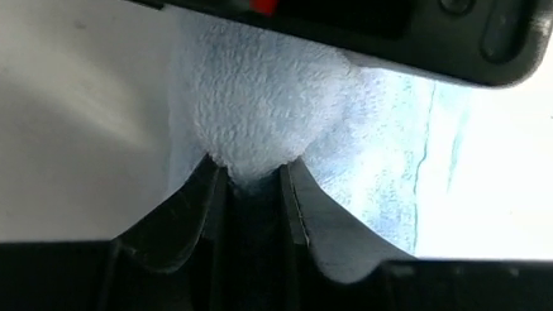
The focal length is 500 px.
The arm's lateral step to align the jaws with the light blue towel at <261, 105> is 0.2 cm right.
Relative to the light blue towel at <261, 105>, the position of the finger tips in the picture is lower.
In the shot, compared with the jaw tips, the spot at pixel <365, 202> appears lower.
